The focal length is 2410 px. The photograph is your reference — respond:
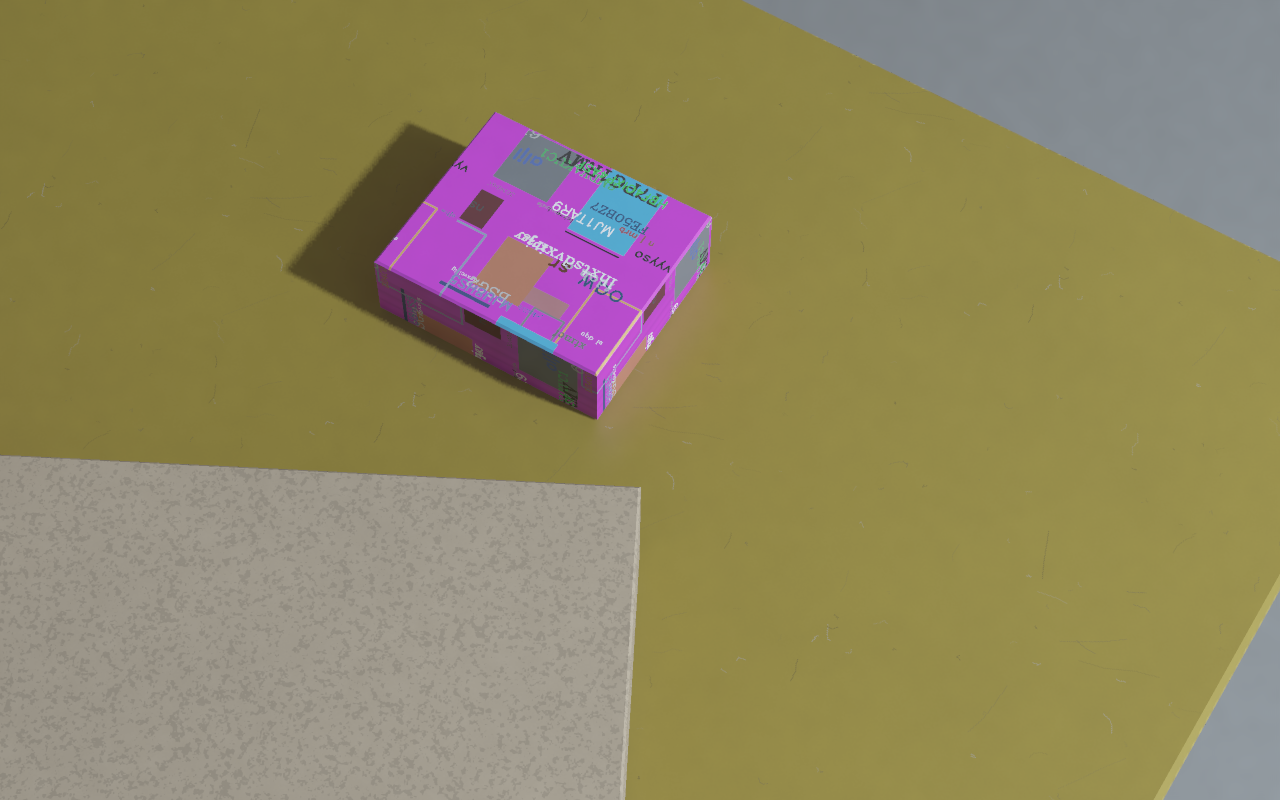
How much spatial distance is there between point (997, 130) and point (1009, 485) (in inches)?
5.77

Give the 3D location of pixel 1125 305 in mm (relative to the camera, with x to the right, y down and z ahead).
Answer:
(166, -32, 824)

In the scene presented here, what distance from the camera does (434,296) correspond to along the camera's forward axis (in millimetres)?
792

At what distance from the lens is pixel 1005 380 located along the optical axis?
80.7 centimetres

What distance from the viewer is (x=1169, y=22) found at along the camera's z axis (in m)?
1.890

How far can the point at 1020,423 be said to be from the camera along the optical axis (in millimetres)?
798

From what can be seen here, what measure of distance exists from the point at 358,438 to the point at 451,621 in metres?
0.107

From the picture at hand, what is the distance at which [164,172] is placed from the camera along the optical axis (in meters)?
0.849

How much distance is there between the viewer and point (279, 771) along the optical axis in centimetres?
68.1

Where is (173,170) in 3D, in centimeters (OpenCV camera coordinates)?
(-16.5, -8.1, 85.0)

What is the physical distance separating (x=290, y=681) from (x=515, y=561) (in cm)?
7.5

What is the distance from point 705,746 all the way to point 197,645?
0.157 m

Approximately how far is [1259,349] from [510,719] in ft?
0.973

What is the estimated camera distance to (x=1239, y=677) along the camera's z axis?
5.226 feet

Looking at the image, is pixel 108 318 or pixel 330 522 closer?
pixel 330 522

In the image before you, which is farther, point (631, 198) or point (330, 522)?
point (631, 198)

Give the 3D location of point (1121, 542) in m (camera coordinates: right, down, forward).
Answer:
(0.155, 0.046, 0.775)

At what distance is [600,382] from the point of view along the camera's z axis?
78.0 centimetres

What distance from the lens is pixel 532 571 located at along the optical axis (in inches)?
28.18

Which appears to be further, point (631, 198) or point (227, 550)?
point (631, 198)

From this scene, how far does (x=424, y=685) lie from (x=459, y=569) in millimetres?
39
